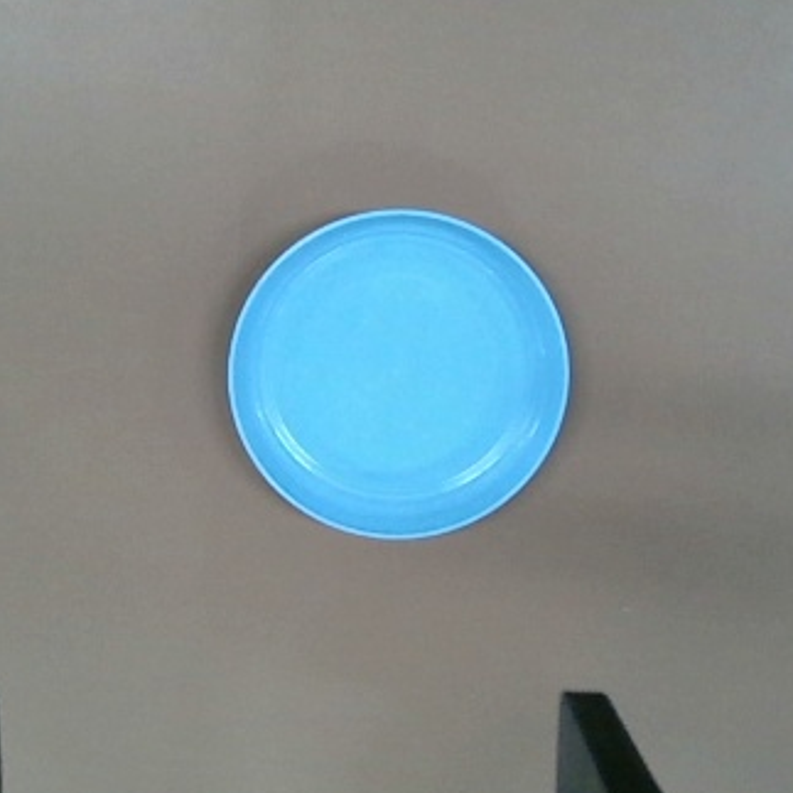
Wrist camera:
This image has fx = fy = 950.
Query: How much distance separates the camera from the blue plate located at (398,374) in centimetres?
Result: Somewhere near 57 cm.
Query: how much do we shift the wrist sideways to center the fingers on the blue plate
(in centimetres)
Result: Roughly 4 cm right for the blue plate.
